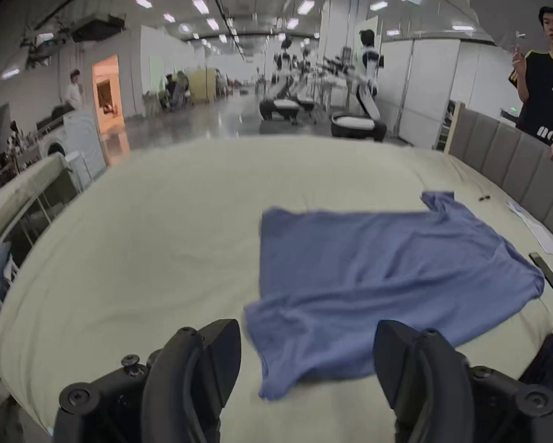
Q: Tell me how far into the scene the point at (260, 373) sits, measured from the camera. Roughly is fine.
A: ~23cm
Q: In terms of distance from the camera, by what margin does the point at (405, 145) exceed the point at (347, 133)? Roughly is fine.
A: ~47cm
Q: Find the depth of the point at (334, 255). Roughly is fine.
A: ~38cm
Q: Which lies at a shorter distance from the camera: the point at (295, 148) or the point at (229, 187)?
A: The point at (229, 187)
Q: The point at (260, 373) and the point at (295, 148): distance? Roughly is fine.
A: ~87cm
